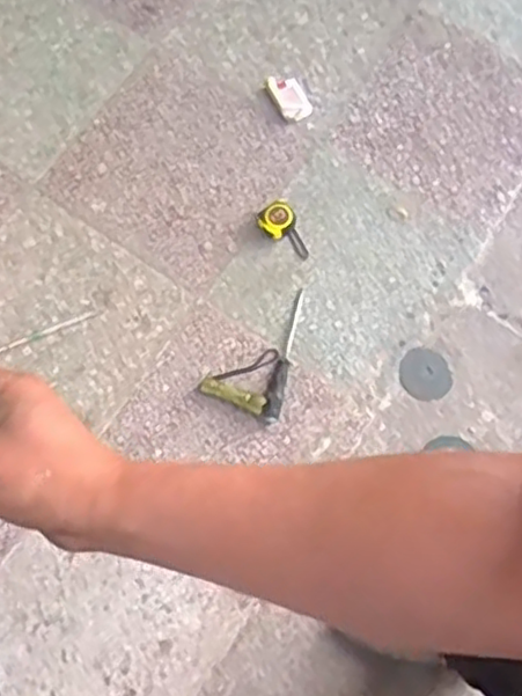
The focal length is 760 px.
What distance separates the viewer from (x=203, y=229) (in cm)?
145.8

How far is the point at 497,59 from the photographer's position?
1.557 metres

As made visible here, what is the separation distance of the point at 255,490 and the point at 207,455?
37.76 inches

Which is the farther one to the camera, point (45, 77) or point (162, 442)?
point (45, 77)

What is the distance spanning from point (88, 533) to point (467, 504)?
0.681 ft

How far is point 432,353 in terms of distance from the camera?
1.397m

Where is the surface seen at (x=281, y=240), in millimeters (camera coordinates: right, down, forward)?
(40, -206, 1452)

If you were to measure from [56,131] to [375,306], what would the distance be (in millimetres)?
722

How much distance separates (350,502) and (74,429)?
0.164 metres

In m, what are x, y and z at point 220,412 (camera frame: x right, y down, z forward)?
(-0.072, 0.114, 1.367)

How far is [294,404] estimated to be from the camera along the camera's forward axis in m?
1.371

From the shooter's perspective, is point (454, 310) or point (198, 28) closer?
point (454, 310)

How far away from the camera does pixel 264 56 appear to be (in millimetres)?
1551

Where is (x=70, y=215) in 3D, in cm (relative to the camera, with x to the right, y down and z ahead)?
(-36.8, -25.5, 145.8)

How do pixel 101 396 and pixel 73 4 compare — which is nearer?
pixel 101 396

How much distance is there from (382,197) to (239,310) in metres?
0.361

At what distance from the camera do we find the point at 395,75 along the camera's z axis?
1.550 metres

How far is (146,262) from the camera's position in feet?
4.746

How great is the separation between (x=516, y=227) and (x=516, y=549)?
1206 millimetres

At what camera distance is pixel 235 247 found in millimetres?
1450

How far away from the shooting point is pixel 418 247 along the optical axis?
1.440 meters
